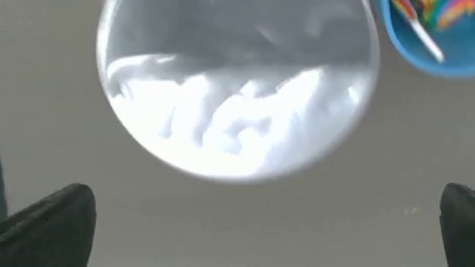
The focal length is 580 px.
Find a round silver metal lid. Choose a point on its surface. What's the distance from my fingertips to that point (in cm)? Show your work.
Where the fingertips would meet: pixel (267, 197), depth ~ 14.9 cm
Round silver metal lid: pixel (241, 55), depth ~ 17.1 cm
Ahead = object depth - fingertip depth = 17.1 - 14.9 = 2.2 cm
Right of the fingertips ~ -0.8 cm
Down from the fingertips ~ -3.9 cm
Straight-line distance = sqrt(ahead**2 + right**2 + down**2) = sqrt(2.2**2 + (-0.8)**2 + (-3.9)**2) = 4.5 cm
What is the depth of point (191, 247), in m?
0.359
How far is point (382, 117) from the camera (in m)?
0.320
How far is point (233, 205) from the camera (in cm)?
34.4
